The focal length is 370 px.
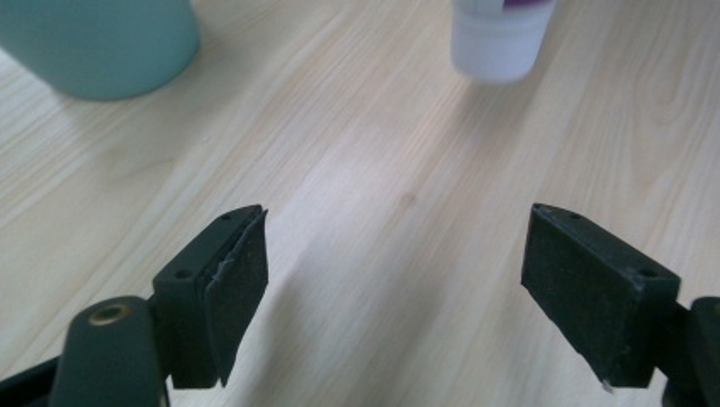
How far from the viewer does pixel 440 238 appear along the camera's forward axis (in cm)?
13.9

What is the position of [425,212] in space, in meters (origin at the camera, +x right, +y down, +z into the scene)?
(0.026, 0.004, 0.143)

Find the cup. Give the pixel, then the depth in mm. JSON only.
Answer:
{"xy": [102, 43], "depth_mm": 129}

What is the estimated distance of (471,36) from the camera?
5.24 inches

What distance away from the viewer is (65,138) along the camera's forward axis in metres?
0.145

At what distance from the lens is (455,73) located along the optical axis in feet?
0.569

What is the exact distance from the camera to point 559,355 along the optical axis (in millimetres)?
124

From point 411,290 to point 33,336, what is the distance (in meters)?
0.123

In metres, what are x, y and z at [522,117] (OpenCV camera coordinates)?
(0.074, -0.038, 0.166)

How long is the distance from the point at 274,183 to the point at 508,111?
0.109 metres

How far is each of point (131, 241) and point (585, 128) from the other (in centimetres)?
19.3

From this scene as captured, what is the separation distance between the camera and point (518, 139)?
0.160 metres

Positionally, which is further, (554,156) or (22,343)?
(554,156)

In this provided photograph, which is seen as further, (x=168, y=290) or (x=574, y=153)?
(x=574, y=153)

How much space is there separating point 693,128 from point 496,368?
5.91 inches

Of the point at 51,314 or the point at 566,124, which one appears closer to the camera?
the point at 51,314

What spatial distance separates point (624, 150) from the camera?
0.531 ft

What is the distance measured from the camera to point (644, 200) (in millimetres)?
151
